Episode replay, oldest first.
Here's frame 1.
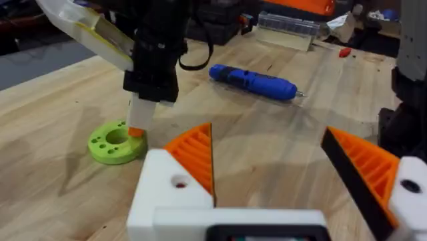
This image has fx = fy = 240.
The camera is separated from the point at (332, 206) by 0.335 m.
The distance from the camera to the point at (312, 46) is 0.846 m.
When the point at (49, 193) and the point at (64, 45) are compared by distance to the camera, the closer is the point at (49, 193).
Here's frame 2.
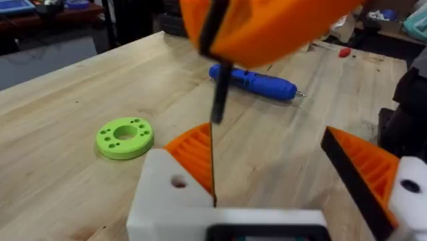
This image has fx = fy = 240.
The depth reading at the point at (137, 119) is 0.427 m.
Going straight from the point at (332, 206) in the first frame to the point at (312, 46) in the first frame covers 0.664 m.
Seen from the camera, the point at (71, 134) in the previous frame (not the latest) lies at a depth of 0.416 m.
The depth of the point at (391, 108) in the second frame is 0.550 m.
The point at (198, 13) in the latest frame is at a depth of 0.075 m.
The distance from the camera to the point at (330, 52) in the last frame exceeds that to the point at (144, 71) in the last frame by 0.201 m.
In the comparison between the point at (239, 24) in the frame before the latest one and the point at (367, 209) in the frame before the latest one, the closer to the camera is the point at (367, 209) in the frame before the latest one.
